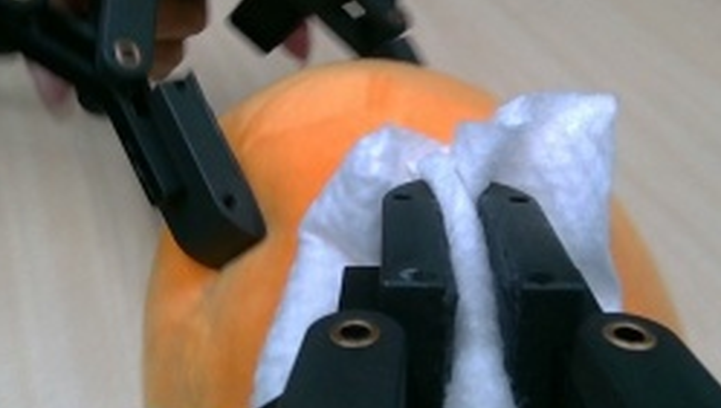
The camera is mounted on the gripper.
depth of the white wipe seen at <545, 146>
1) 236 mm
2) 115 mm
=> 2
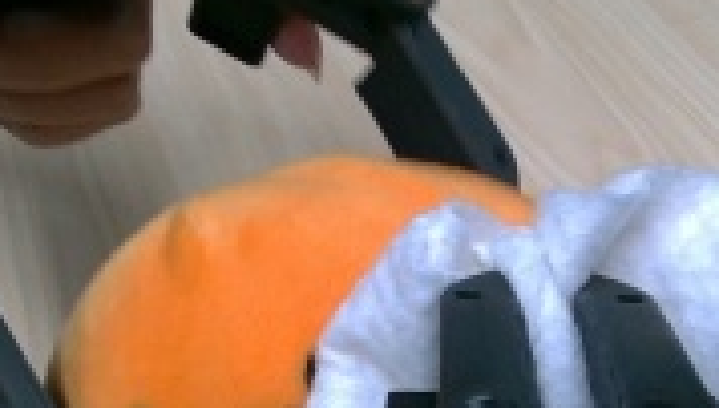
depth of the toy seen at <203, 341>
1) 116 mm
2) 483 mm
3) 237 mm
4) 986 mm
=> 1
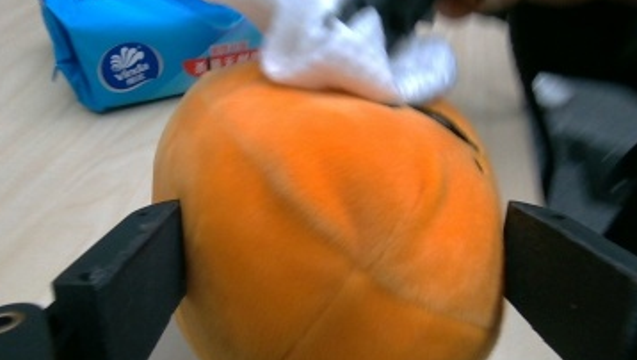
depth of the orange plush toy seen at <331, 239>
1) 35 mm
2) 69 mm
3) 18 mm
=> 2
